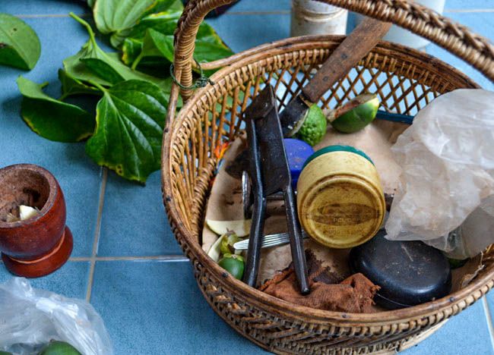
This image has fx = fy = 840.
Input: From this vantage point, how far off is the green betel nut at x=355, y=114? Round it.
Output: 74 cm
Input: What length does the green betel nut at x=355, y=114 have? Round it.
Output: 5 cm
